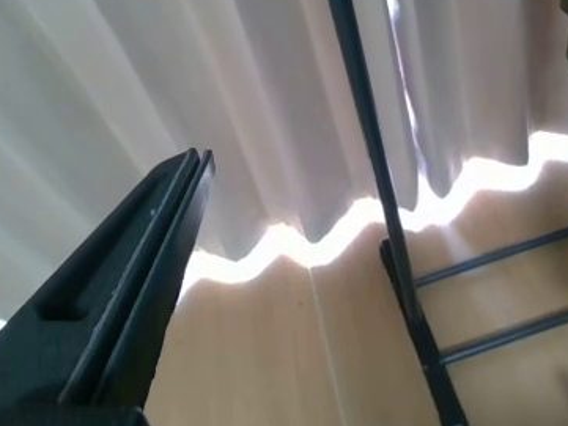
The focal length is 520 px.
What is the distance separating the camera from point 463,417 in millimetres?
762

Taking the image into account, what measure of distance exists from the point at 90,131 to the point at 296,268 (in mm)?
462

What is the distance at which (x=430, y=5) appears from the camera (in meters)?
0.73

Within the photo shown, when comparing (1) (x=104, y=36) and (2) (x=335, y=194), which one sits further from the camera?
(2) (x=335, y=194)

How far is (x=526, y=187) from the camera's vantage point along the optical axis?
1.01 m

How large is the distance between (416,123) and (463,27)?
7.14 inches

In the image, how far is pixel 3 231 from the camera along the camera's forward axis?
926 mm

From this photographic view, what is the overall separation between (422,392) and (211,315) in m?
0.44

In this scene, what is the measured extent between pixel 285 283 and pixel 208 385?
232mm

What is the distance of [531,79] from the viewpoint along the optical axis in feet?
2.84

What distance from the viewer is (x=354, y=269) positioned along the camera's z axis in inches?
39.61

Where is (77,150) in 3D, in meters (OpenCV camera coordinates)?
(-0.312, -0.099, 0.831)

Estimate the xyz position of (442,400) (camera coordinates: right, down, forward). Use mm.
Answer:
(251, 295, 788)

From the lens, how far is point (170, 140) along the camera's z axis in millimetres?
833

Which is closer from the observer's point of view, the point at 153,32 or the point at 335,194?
the point at 153,32

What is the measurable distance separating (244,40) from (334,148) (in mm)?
273

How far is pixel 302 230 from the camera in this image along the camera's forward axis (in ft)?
3.33

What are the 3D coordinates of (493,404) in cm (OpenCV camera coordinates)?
(33.4, 30.7, 78.7)

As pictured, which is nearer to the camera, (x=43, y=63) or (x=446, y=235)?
(x=43, y=63)

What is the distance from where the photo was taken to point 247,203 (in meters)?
0.96

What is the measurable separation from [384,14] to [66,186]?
56.7 cm
